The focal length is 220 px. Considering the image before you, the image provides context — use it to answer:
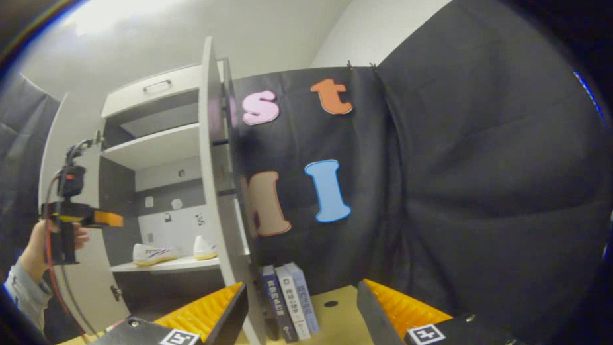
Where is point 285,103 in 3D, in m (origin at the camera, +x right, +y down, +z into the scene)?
(-0.108, -0.417, 1.068)

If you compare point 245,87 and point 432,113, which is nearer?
point 432,113

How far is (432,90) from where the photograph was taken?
2.534 ft

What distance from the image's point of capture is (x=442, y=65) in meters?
0.68

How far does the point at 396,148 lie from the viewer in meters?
1.02

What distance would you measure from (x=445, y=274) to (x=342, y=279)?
494 millimetres

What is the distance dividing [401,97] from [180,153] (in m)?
1.10

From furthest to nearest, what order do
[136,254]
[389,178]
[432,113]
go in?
[389,178]
[432,113]
[136,254]

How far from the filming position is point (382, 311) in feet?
0.28

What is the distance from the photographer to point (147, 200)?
732mm

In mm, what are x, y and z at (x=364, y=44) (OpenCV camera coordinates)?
(439, -1127, 1304)

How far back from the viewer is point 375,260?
903 mm

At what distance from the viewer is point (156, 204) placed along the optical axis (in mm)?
737

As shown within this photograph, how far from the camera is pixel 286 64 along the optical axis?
230.0 centimetres

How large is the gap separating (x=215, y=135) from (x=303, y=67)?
2.50 m

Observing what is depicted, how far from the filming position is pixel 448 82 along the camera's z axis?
0.68m

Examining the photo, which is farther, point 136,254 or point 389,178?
point 389,178

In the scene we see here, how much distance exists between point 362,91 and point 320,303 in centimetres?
123.4

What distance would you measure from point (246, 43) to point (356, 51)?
114.5 centimetres

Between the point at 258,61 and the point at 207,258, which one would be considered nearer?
the point at 207,258

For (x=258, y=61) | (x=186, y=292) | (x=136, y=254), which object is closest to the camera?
(x=136, y=254)

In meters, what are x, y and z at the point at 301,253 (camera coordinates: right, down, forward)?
(-0.019, 0.406, 0.877)

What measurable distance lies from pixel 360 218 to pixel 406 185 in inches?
12.11
